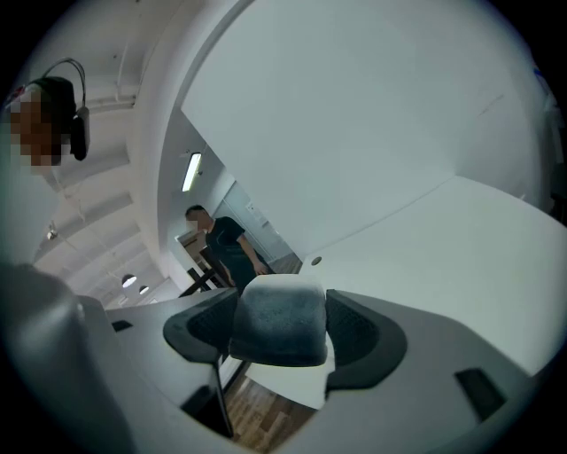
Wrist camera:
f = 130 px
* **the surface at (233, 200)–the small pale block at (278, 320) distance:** 4236 mm
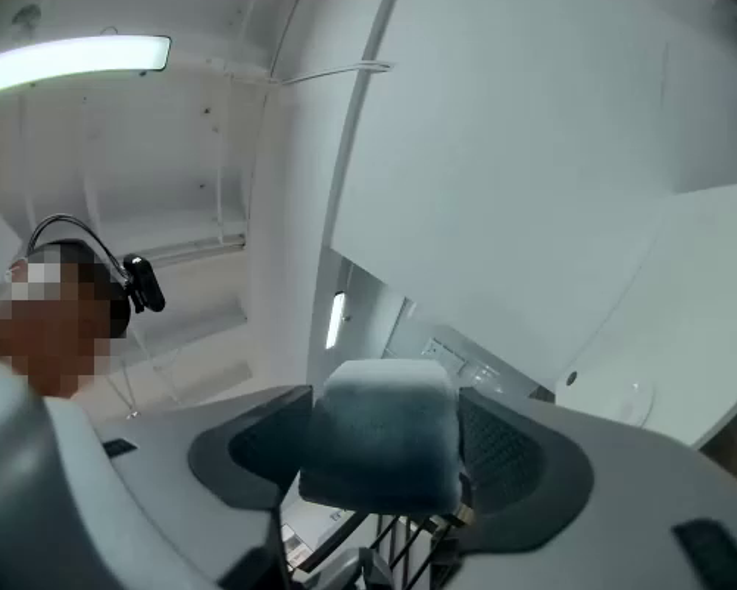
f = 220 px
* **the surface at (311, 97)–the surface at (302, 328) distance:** 1790 mm
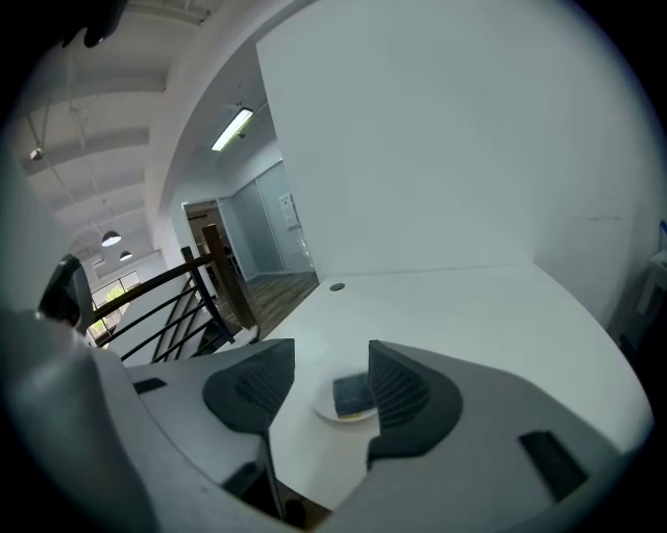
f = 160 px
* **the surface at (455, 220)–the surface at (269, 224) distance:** 4097 mm
